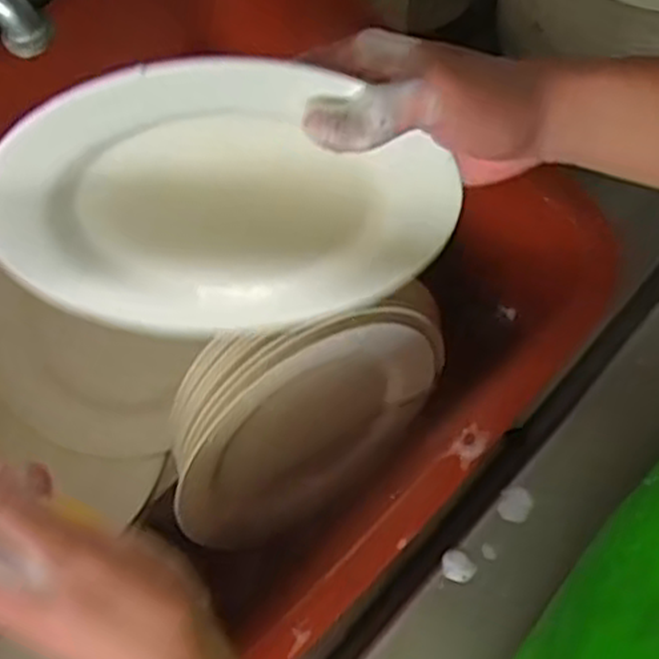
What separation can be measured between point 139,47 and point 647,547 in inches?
20.60

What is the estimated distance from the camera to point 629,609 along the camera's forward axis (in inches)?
12.87

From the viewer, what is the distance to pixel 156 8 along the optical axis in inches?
25.28

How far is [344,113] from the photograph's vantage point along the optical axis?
1.160 feet

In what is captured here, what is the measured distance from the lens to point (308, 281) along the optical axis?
19.86 inches

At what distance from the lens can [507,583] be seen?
574 millimetres

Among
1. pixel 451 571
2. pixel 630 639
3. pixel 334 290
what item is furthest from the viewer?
pixel 451 571

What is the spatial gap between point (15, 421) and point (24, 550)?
390mm

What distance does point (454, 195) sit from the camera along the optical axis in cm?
43.8

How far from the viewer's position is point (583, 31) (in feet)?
2.451

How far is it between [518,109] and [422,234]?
0.125 meters

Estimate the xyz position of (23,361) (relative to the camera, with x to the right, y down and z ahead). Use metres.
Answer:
(-0.248, 0.026, 0.672)

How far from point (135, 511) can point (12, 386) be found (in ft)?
0.465

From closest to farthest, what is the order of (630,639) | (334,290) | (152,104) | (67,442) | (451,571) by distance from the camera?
(630,639) → (152,104) → (334,290) → (451,571) → (67,442)

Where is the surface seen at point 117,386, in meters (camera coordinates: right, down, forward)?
(-0.172, 0.047, 0.675)

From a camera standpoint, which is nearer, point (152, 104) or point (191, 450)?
point (152, 104)

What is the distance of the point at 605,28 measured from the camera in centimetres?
73.7

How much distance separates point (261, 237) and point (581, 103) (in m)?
0.185

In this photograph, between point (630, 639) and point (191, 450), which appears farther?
point (191, 450)

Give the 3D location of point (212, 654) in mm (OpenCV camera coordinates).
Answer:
(-48, 132, 334)

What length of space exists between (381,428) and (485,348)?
110 millimetres

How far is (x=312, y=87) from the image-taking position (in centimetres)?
35.0

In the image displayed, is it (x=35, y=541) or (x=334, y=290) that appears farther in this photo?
(x=334, y=290)
